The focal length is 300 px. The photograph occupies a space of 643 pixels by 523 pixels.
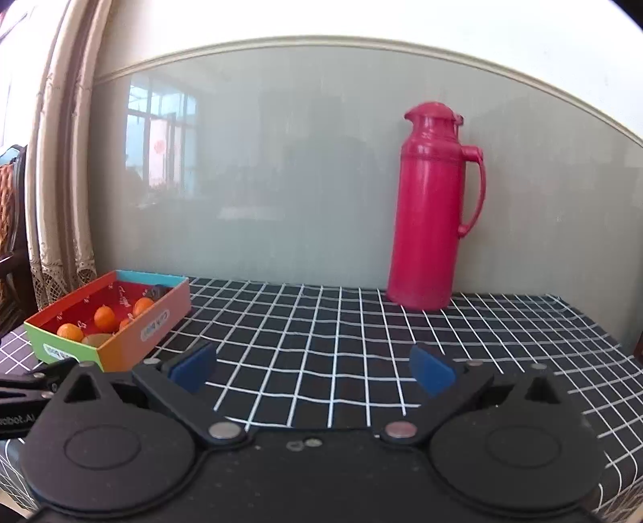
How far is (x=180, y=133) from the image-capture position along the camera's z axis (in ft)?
1.968

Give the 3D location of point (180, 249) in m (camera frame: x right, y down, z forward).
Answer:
(-0.331, -0.060, 0.680)

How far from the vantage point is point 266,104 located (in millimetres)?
571

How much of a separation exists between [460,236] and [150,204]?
70.5 centimetres

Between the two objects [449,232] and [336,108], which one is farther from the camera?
[336,108]

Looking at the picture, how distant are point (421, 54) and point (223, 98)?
1.502ft

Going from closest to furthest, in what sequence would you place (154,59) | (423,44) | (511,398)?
(511,398) < (423,44) < (154,59)

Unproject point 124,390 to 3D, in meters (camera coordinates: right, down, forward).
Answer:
(-0.057, 0.035, 0.071)

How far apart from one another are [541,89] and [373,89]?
0.457m

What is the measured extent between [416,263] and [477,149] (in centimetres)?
24.2

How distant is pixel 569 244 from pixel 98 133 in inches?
52.39

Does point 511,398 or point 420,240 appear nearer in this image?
point 511,398

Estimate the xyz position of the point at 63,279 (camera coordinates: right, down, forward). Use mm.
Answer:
(-672, 12, 586)

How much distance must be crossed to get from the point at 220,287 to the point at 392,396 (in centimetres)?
42.1

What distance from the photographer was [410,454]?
1.93 inches

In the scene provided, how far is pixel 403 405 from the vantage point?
0.298 m

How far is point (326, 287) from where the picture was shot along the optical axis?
25.11 inches

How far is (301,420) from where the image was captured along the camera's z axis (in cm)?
27.3

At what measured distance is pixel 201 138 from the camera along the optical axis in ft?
1.971

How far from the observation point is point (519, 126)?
525 mm

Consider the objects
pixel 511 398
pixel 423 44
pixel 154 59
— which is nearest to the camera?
pixel 511 398

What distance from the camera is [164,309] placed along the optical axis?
1.273 feet

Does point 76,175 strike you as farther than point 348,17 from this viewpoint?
Yes
